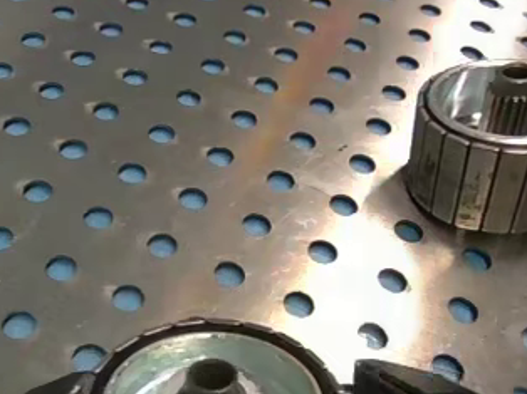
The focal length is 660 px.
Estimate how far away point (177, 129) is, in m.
0.165
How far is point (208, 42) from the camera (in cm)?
18.8
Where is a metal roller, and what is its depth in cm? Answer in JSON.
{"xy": [509, 133], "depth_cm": 13.8}
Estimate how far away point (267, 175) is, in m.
0.157
